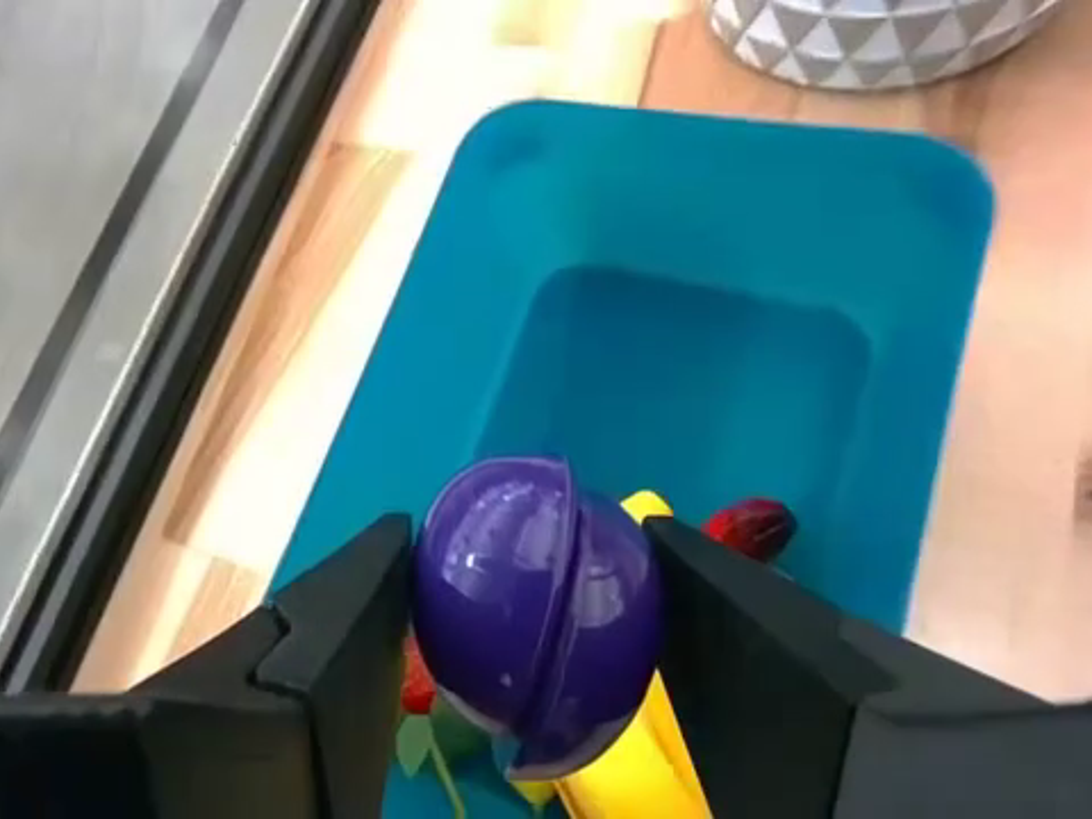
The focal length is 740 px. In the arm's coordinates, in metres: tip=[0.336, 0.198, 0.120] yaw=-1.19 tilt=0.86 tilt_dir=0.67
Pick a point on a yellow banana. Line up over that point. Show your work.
Yellow banana: pixel (640, 763)
Where the gripper would land: (529, 545)
Offset right in the image: about 0.005 m
Offset up in the image: about -0.028 m
Image right, in the arm's axes = (cos(yaw), sin(yaw)) = (cos(-1.19), sin(-1.19)) = (0.372, -0.928)
Image up, in the arm's axes = (-sin(yaw), cos(yaw)) = (0.928, 0.372)
Move = offset right * image right + offset up * image up = 0.005 * (0.372, -0.928) + (-0.028) * (0.928, 0.372) = (-0.024, -0.015) m
Goal = tip + move = (0.336, 0.198) + (-0.024, -0.015) = (0.312, 0.183) m
Length of the move = sqrt((-0.024)^2 + (-0.015)^2) = 0.028 m
Lined up to begin with (within 0.02 m)? 0.028 >= 0.02, so no
